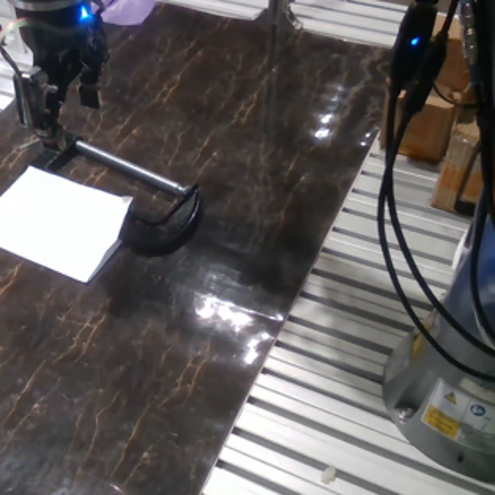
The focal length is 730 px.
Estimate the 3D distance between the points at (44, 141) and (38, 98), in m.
0.07
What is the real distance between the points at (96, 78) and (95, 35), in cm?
5.1
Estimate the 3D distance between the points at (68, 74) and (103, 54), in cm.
8.2
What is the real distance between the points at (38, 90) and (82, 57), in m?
0.07
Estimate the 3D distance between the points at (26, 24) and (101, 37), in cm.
11.6
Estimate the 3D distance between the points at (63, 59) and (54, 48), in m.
0.03
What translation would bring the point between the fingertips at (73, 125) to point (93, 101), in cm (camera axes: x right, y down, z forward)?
2.1, -3.1, 1.9
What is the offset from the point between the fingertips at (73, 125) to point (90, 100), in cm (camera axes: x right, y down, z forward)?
1.8, -3.3, 1.9
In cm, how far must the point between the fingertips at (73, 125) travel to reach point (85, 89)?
4.7
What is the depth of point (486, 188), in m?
0.53
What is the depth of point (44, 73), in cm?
72.9
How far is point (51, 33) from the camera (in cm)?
70.0
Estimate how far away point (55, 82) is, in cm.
75.0
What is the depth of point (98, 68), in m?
0.81
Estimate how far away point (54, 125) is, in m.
0.77
